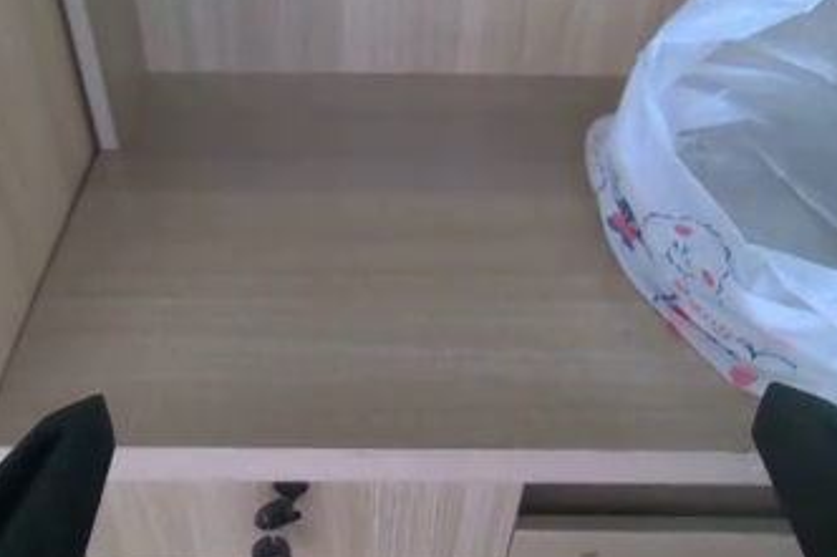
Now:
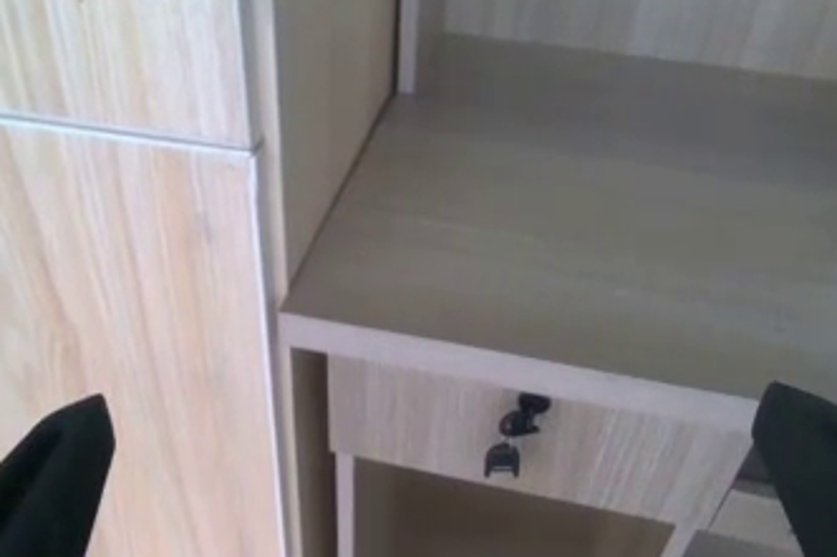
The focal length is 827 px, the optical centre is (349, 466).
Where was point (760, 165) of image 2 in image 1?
[489, 177]
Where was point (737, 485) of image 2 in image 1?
[520, 525]
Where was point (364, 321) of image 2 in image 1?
hidden
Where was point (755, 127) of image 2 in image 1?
[479, 136]
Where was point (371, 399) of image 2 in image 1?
[118, 514]
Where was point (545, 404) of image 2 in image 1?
[303, 488]
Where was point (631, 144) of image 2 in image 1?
[357, 174]
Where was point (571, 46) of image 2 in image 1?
[284, 72]
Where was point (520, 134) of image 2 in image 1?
[239, 180]
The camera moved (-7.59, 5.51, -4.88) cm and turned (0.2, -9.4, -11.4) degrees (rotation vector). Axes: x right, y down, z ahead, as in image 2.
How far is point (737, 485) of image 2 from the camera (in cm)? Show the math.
Match in image 1: (520, 525)
Lens distortion: small
Without the rotation = (520, 525) rotated by (-0.2, 9.4, 11.4) degrees = (651, 579)
Parallax in y = 579 - 485 = 94 px
Pixels from centre = 579 - 466 = 113 px
Depth = (focal length × move down - pixels from centre × move ahead) / parallax = (827 × 5.51 - 113 × (-4.88)) / 94 = (4556.77 - (-551.44)) / 94 = 5108.21 / 94 = 54.3 cm
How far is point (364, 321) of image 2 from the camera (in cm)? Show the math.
Match in image 1: hidden, so can't triangulate
Depth by eye ≈ 51.5 cm
